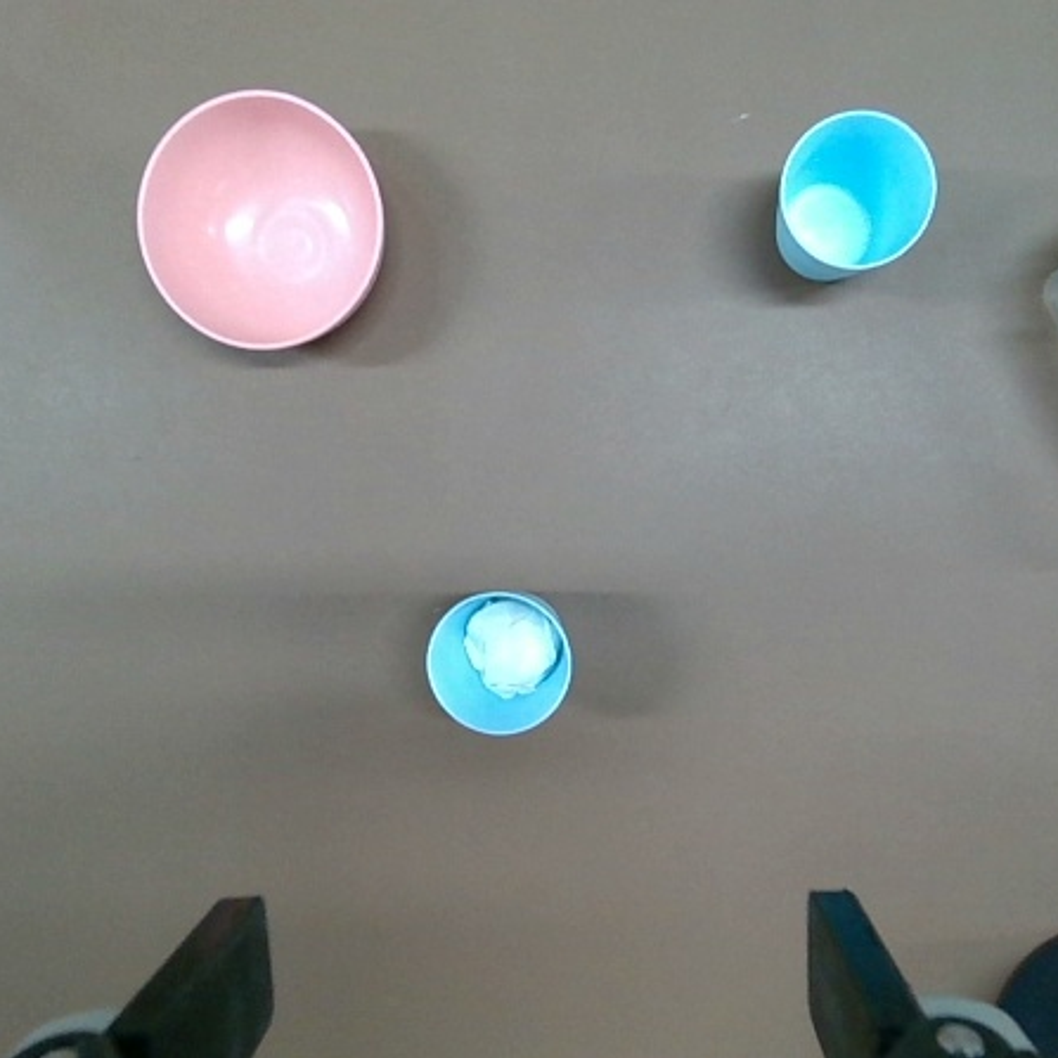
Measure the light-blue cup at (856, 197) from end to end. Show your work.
Physical size: about 8.8 cm
Opposite edges: (856, 112), (856, 273)
Size in pixels = 273 - 112 = 161 px
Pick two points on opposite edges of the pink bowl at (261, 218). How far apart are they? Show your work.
Physical size: about 13.3 cm
Opposite edges: (260, 91), (260, 349)
Size in pixels = 349 - 91 = 258 px
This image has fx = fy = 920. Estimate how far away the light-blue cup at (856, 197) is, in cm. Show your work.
Depth = focal length * physical size / size in pixels = 920 * 8.8 / 161 = 50.3 cm
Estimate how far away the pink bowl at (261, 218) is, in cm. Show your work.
Depth = focal length * physical size / size in pixels = 920 * 13.3 / 258 = 47.4 cm
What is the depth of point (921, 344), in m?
0.529
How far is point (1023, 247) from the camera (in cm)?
52.1
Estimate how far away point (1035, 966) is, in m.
0.559
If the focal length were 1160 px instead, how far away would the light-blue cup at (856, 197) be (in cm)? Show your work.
Depth = focal length * physical size / size in pixels = 1160 * 8.8 / 161 = 63.4 cm
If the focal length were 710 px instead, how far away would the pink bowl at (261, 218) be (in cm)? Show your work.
Depth = focal length * physical size / size in pixels = 710 * 13.3 / 258 = 36.6 cm
